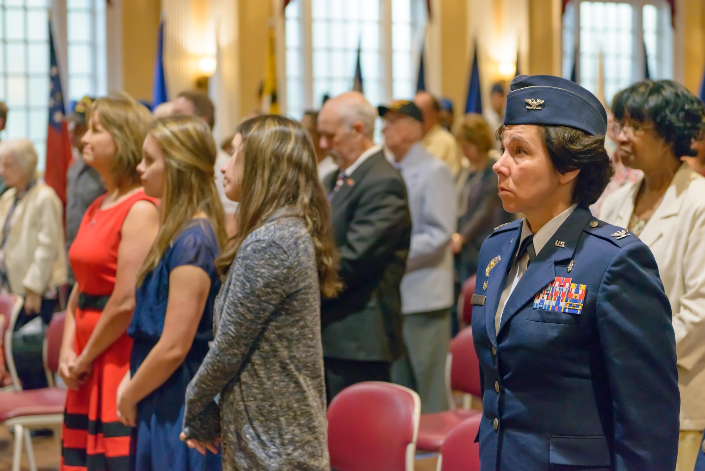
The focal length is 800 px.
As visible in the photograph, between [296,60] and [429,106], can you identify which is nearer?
[429,106]

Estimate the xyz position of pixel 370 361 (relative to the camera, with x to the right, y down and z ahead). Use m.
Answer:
(0.07, 0.48, 3.00)

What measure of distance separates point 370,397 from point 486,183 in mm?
3108

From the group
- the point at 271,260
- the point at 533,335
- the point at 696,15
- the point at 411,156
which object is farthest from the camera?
the point at 411,156

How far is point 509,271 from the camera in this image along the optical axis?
62.6 inches

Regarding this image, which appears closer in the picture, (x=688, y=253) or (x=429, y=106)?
(x=688, y=253)

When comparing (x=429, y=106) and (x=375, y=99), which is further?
(x=375, y=99)

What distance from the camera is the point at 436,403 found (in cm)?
409

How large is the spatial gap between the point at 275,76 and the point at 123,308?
20.6 ft

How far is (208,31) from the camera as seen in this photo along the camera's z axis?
939 cm

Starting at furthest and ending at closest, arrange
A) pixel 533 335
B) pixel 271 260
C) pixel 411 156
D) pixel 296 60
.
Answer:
pixel 296 60
pixel 411 156
pixel 271 260
pixel 533 335

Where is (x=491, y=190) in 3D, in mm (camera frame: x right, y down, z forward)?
(929, -301, 5327)

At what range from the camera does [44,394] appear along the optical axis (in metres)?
3.85

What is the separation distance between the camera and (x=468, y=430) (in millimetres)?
2203

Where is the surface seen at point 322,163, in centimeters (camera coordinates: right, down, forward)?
(-19, -44, 494)

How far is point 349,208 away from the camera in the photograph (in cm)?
308

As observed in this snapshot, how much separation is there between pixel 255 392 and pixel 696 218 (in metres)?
1.29

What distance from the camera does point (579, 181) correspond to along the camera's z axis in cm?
151

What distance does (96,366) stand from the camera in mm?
2532

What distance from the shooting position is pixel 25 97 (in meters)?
9.27

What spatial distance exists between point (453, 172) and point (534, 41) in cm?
486

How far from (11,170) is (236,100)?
16.5ft

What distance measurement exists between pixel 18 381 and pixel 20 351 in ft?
0.51
